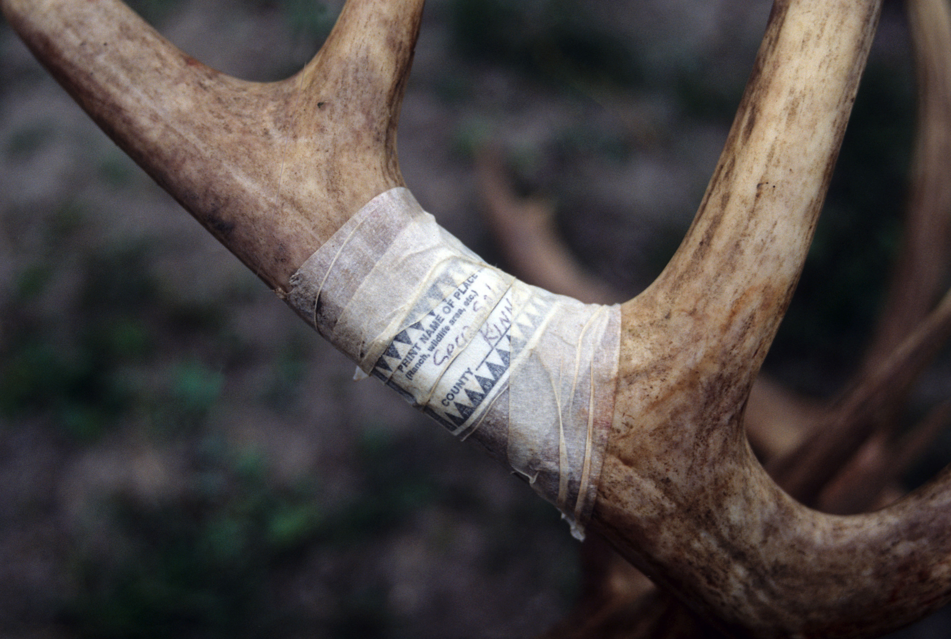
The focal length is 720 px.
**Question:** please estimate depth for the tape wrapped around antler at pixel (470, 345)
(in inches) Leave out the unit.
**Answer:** 6.1

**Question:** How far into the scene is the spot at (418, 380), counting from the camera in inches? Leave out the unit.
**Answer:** 6.1

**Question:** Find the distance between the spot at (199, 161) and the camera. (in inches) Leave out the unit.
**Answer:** 6.3

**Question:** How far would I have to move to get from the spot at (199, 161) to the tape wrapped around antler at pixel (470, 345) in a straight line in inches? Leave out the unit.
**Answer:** 2.9

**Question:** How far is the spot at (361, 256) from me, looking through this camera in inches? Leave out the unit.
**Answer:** 6.2

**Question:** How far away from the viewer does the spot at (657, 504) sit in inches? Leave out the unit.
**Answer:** 6.2

